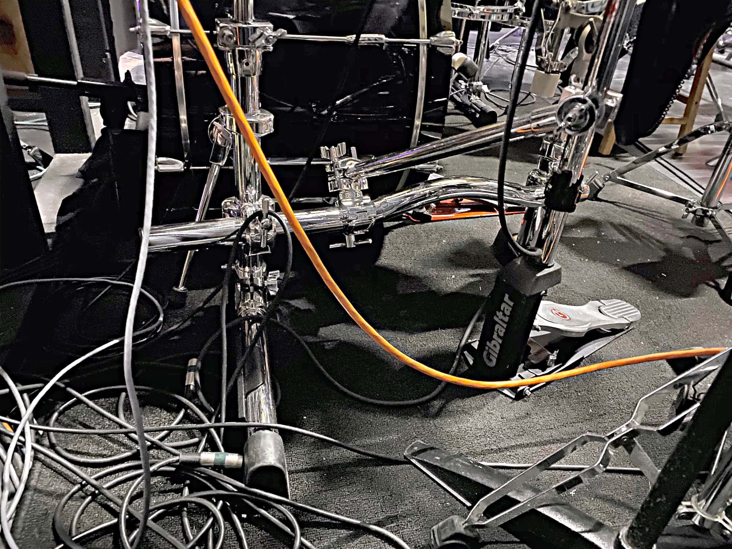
nearer the camera? the bass drum pedal seen at column 566, row 337 or the rubber stand foot seen at column 266, row 463
[a] the rubber stand foot
[b] the bass drum pedal
a
nearer the camera? the metal pipe seen at column 340, row 212 or the cable connector seen at column 213, row 460
[a] the cable connector
[b] the metal pipe
a
The cable connector seen at column 213, row 460 length?
[a] 9 centimeters
[b] 5 centimeters
a
Looking at the metal pipe seen at column 340, row 212, how wide is it?
[a] 4 centimeters
[b] 2 centimeters
a
What is the maximum extent of the rubber stand foot seen at column 266, row 463?
[a] 16 centimeters
[b] 9 centimeters
[c] 27 centimeters
b
